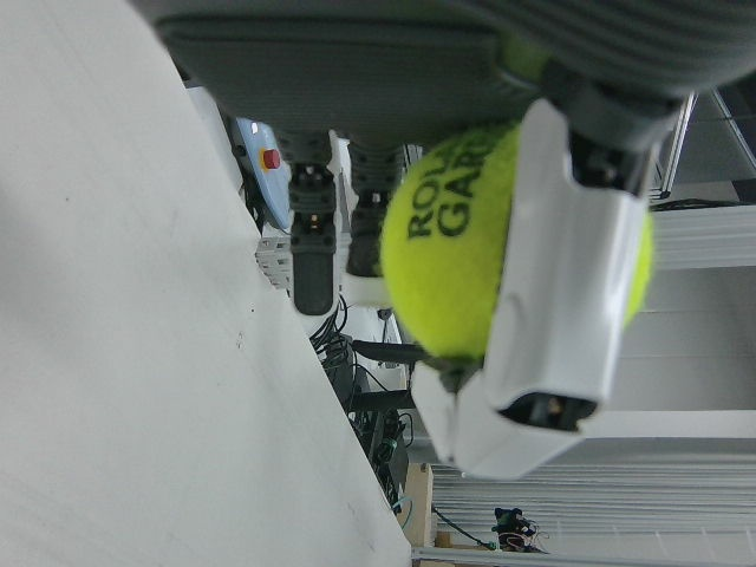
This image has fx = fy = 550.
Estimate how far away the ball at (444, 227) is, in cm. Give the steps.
Actual size ≈ 4.3 cm
Opposite edges: (428, 351), (457, 136)
Size in the image = √((457 - 428)² + (351 - 136)²) = 217 px
Depth = focal length · actual size / size in the image = 550 · 4.3 / 217 = 10.9 cm
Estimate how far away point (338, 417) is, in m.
0.880
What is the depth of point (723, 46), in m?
0.062
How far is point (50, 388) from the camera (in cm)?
33.5
